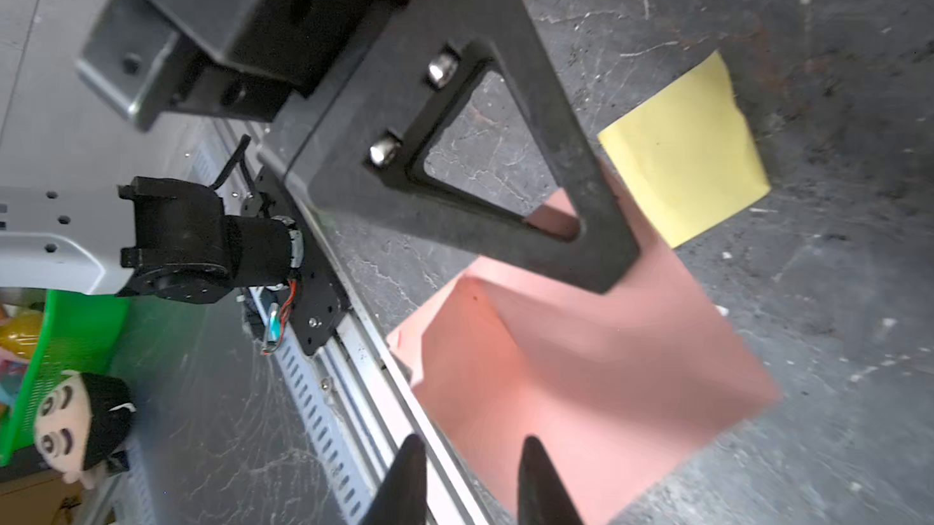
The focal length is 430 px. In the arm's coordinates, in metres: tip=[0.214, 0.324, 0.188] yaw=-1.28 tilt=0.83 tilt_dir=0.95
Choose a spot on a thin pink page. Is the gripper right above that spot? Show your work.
Thin pink page: pixel (623, 375)
Where the gripper would land: (527, 426)
Offset right in the picture ≈ 0.024 m
Offset up in the picture ≈ 0.014 m
Picture right, in the arm's axes = (cos(yaw), sin(yaw)) = (cos(-1.28), sin(-1.28)) = (0.287, -0.958)
Picture up, in the arm's axes = (-sin(yaw), cos(yaw)) = (0.958, 0.287)
Move = offset right × picture right + offset up × picture up = 0.024 × (0.287, -0.958) + 0.014 × (0.958, 0.287) = (0.020, -0.019) m
Target = tip + move = (0.214, 0.324) + (0.020, -0.019) = (0.234, 0.305) m
Distance to move = √(0.020² + (-0.019)²) = 0.028 m
Lined up (within 0.02 m)? 0.028 ≥ 0.02, so no
